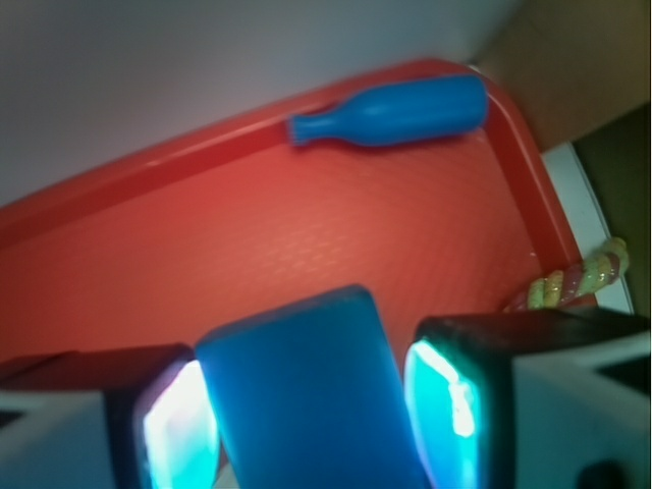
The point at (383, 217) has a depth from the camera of 20.2 cm.
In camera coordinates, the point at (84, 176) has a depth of 18.2 cm.
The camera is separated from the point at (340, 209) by 20.2 cm.
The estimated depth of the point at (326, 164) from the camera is 20.3 cm.
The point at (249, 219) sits 19.8 cm from the camera.
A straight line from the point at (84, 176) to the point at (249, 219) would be 9.5 cm long.
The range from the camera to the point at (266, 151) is 20.1 cm.
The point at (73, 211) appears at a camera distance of 18.8 cm.
